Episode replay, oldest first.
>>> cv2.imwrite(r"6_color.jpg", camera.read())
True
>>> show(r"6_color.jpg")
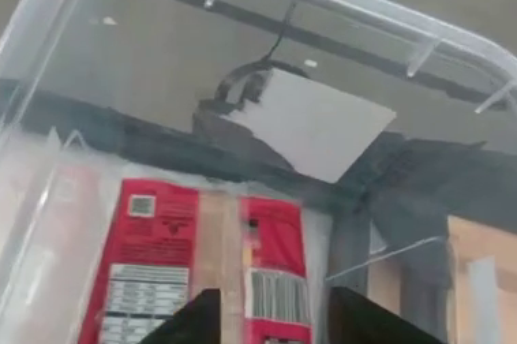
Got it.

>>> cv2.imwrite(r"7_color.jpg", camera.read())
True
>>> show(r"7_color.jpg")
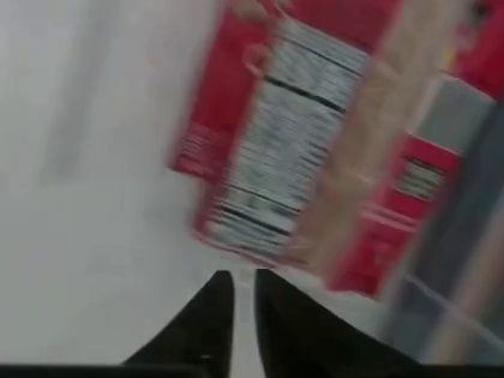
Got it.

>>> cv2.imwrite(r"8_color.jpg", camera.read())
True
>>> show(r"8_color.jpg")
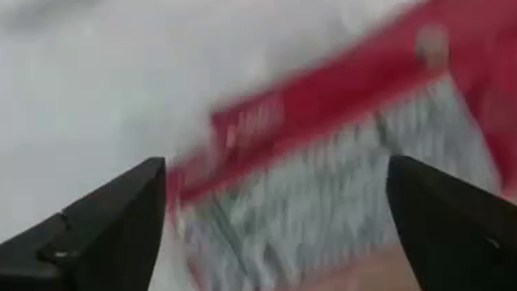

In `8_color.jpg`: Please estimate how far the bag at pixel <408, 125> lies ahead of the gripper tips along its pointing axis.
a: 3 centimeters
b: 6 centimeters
a: 3 centimeters
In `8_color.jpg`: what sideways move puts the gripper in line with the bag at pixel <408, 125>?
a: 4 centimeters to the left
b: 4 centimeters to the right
b: 4 centimeters to the right
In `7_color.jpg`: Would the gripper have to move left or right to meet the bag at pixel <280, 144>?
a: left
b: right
b: right
